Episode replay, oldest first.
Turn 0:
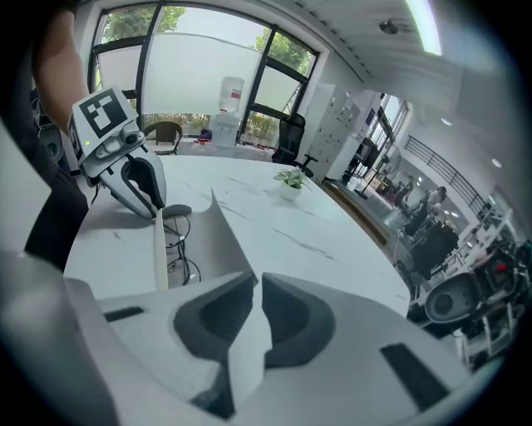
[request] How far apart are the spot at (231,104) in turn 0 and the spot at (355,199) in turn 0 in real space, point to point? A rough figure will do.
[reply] Roughly 279 centimeters
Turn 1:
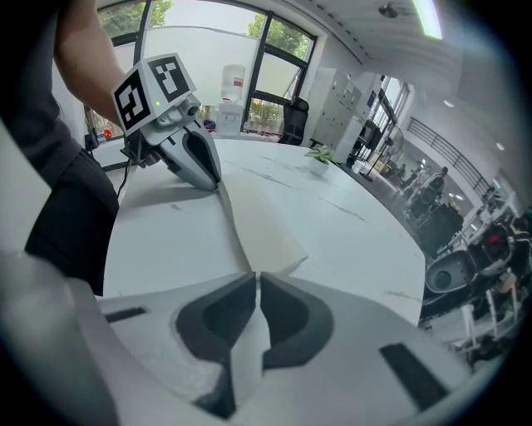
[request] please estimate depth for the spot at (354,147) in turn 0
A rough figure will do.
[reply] Roughly 216 centimeters
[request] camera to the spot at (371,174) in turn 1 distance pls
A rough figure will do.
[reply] Roughly 295 centimeters
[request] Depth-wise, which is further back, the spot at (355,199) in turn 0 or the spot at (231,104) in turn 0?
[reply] The spot at (355,199) in turn 0
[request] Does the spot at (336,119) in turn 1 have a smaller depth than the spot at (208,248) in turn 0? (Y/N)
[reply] N
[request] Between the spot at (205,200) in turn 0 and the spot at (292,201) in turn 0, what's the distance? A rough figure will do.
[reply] Roughly 22 centimeters
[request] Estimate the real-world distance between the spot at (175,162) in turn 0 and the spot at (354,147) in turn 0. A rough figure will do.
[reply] Roughly 320 centimeters
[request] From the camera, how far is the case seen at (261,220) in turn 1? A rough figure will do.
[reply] Roughly 17 centimeters
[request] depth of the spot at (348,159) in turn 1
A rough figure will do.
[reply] Roughly 273 centimeters
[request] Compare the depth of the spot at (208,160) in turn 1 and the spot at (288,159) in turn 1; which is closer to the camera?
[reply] The spot at (208,160) in turn 1
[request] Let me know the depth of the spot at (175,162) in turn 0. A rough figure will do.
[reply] Roughly 33 centimeters
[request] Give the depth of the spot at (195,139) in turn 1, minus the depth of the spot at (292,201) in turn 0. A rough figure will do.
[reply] -16 centimeters
